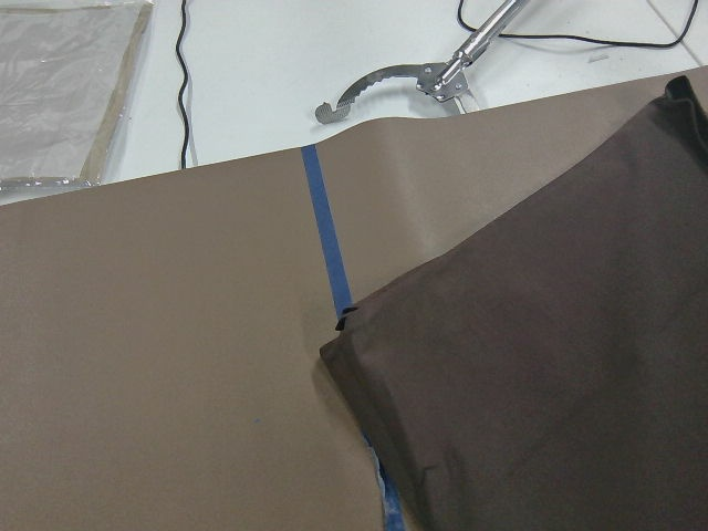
Measured from the camera, pixel (537, 206) sits behind pixel (674, 403) by 6.2 cm.
Measured from the camera, pixel (409, 368) is 27.3 cm away.
From the lens, pixel (313, 332) is about 28.7 cm away.
Taking depth into account, pixel (537, 206) and pixel (409, 368) are 13.2 cm apart.
The straight-line distance between pixel (623, 30) and pixel (313, 332) is 50.0 cm.
